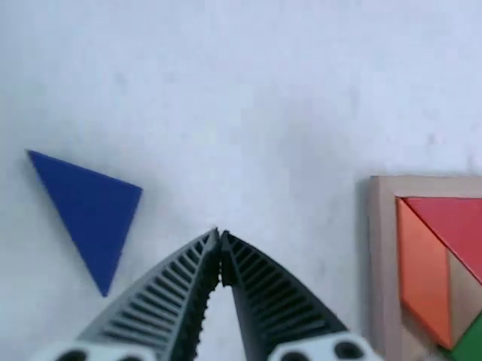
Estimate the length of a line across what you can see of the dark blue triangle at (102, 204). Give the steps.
Physical span ≈ 3.1 cm
Edge pixels: (64, 225), (136, 186)
Span in pixels = sqrt((136 - 64)^2 + (225 - 186)^2) = 82 px
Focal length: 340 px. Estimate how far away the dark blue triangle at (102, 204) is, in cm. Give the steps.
Depth = focal length * physical span / span in pixels = 340 * 3.1 / 82 = 12.9 cm
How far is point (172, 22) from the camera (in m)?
0.153
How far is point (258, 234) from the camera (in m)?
0.154
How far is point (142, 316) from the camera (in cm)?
8.4
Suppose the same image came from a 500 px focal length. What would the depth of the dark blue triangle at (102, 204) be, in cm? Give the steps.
Depth = focal length * physical span / span in pixels = 500 * 3.1 / 82 = 18.9 cm
